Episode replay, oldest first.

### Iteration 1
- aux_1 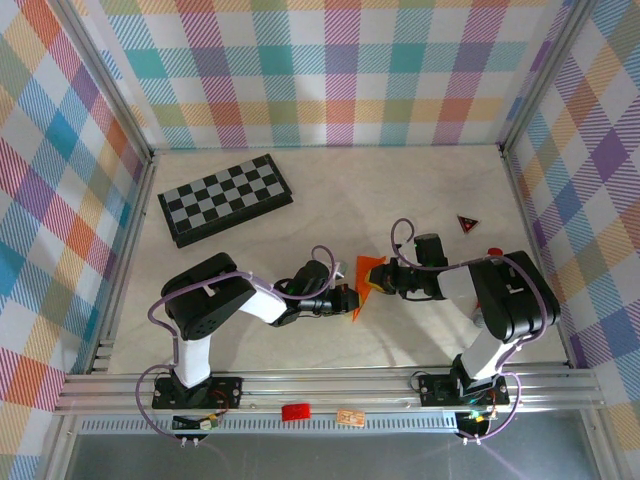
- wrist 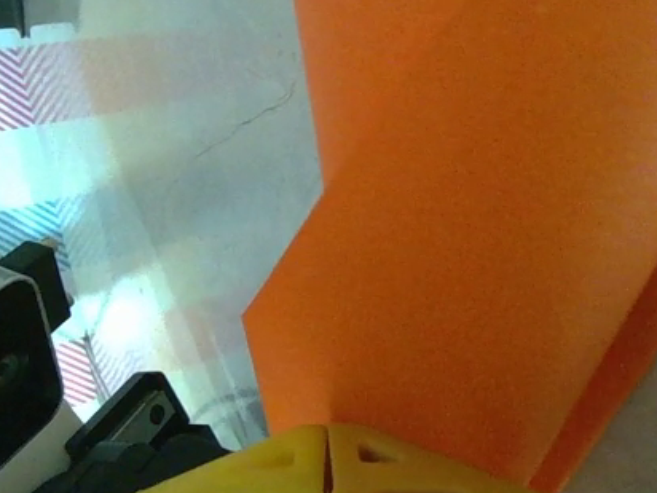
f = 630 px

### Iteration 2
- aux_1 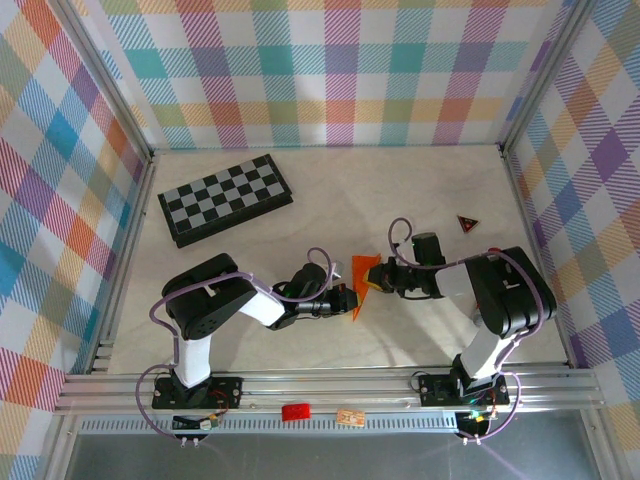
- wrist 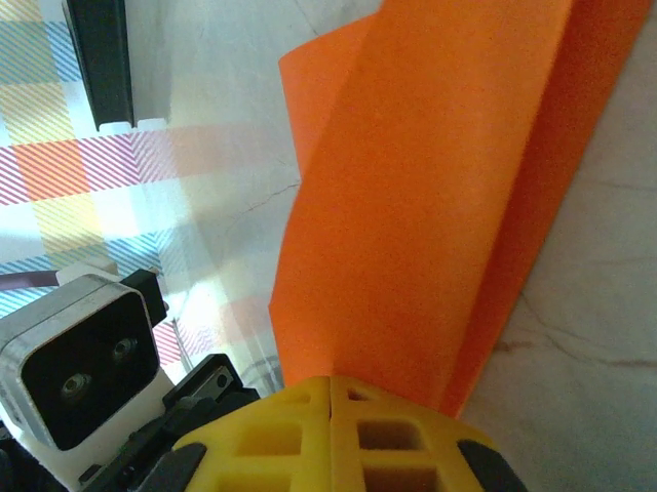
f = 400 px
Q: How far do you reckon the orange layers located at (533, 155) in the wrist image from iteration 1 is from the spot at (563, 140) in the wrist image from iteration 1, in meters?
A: Around 0.004 meters.
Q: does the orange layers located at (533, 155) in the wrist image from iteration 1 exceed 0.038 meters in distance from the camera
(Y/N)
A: Y.
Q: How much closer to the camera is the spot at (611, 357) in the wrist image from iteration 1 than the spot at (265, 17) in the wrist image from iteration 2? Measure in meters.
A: 0.048 meters.
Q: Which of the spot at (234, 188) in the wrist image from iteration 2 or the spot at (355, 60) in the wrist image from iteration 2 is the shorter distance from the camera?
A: The spot at (355, 60) in the wrist image from iteration 2.
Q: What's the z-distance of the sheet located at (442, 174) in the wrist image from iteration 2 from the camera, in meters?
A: Around 0.068 meters.
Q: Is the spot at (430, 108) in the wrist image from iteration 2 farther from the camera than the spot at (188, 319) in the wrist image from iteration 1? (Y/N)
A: N.
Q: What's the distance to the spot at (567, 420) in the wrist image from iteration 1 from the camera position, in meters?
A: Around 0.077 meters.
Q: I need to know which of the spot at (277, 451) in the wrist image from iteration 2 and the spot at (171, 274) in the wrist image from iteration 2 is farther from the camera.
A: The spot at (171, 274) in the wrist image from iteration 2.
